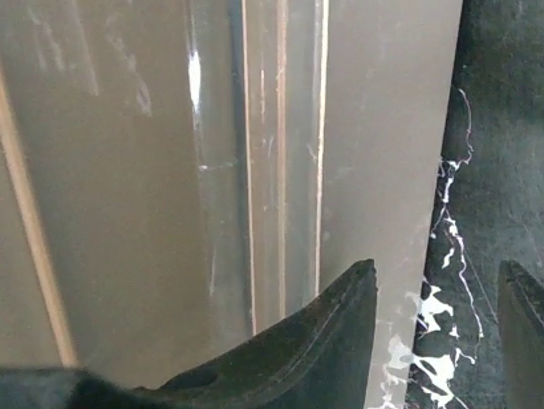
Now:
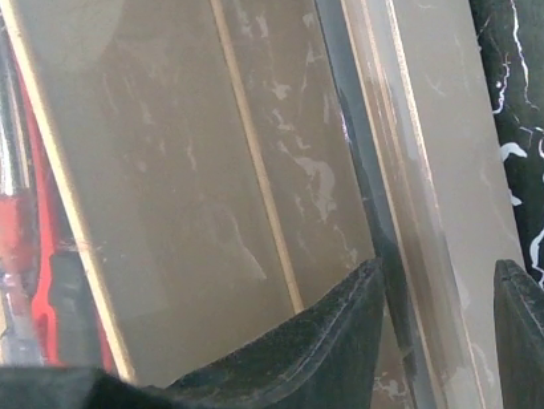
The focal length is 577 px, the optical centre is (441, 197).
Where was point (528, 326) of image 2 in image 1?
on the gripper
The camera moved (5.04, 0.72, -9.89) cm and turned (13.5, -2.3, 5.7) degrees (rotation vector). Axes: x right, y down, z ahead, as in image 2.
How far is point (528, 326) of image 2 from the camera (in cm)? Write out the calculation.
Same point in image 1: it moves with the camera, so can't triangulate
Depth ≈ 9.8 cm
